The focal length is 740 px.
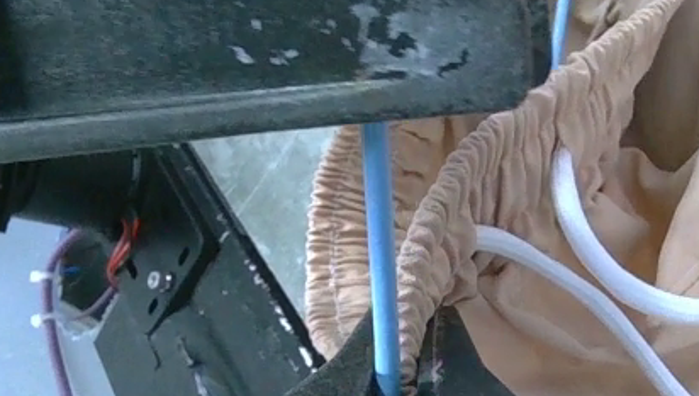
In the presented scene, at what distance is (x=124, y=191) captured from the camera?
17.66 inches

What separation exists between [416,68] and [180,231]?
0.350m

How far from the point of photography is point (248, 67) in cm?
8.5

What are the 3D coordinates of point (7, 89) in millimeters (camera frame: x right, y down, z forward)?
(-39, -12, 91)

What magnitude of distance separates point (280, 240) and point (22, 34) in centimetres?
28.2

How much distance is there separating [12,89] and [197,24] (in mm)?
23

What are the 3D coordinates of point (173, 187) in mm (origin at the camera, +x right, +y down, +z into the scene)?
(-97, -5, 429)

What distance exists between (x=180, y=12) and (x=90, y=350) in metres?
0.423

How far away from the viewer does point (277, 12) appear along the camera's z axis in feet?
0.273

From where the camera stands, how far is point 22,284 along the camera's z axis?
0.559 meters

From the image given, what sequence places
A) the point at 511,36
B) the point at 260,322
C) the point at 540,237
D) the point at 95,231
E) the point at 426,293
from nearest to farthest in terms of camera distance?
the point at 511,36, the point at 426,293, the point at 540,237, the point at 260,322, the point at 95,231

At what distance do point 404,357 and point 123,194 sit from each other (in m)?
0.369

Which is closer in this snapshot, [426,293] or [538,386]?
[426,293]

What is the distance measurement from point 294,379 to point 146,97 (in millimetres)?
267

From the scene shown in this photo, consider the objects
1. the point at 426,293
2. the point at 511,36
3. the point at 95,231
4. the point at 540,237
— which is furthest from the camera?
the point at 95,231

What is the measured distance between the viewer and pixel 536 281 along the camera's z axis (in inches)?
7.16

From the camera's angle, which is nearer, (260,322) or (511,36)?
(511,36)

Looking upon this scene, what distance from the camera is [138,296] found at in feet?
1.425

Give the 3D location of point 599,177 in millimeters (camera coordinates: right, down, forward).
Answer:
(67, -6, 190)

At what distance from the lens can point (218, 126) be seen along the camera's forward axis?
3.40 inches

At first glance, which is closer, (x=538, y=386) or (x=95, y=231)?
(x=538, y=386)

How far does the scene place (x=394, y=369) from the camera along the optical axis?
100 mm

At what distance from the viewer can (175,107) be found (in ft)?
0.285
